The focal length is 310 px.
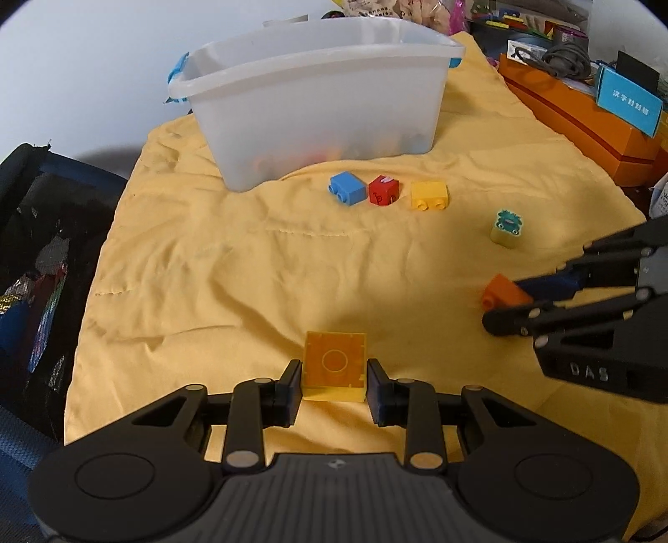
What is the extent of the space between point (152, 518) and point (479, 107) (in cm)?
53.2

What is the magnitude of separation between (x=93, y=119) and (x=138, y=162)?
51.3 centimetres

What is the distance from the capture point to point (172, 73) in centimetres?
19.8

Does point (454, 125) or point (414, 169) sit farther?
point (454, 125)

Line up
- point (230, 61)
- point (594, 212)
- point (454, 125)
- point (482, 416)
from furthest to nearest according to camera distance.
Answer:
point (454, 125), point (230, 61), point (594, 212), point (482, 416)

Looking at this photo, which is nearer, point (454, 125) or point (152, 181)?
point (152, 181)

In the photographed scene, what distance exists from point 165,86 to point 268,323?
29.57 inches

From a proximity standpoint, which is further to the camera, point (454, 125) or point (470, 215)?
point (454, 125)

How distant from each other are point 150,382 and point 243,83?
0.23m

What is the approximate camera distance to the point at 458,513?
43 millimetres

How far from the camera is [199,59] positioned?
25.4cm

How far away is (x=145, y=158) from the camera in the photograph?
34.1 centimetres

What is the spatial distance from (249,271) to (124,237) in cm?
17.0

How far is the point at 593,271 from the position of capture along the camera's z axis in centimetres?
13.3

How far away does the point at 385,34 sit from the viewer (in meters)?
0.29

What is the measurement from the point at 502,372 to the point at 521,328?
3.7 cm

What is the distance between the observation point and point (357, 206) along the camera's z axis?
26.1cm

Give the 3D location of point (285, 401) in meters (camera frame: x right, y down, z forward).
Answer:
(-0.017, 0.037, 0.104)

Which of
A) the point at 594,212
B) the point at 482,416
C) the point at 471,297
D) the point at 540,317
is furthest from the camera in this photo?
the point at 594,212

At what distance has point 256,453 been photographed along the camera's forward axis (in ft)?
0.20

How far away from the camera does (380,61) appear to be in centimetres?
20.5

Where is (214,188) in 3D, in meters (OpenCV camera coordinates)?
(-0.125, -0.113, 0.295)

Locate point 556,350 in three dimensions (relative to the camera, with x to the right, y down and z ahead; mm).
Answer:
(91, 22, 102)
